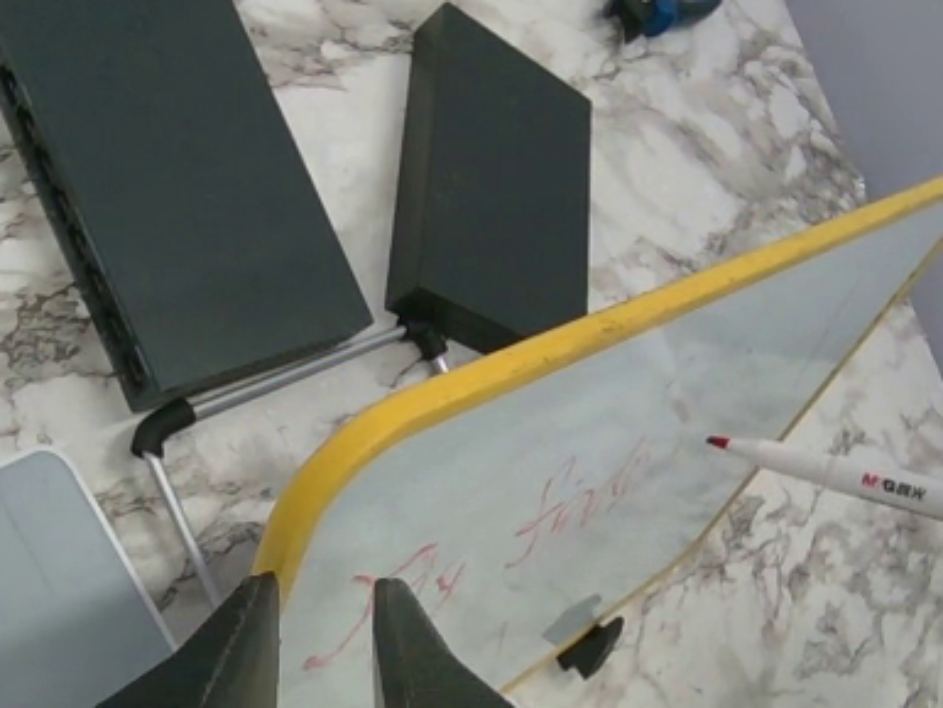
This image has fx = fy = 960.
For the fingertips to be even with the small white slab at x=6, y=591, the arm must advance 7.1 cm.
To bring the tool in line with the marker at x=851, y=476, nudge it right.
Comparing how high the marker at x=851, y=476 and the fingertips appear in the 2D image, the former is higher.
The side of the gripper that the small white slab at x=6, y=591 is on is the left.
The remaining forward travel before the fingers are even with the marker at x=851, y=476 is 8.0 cm.
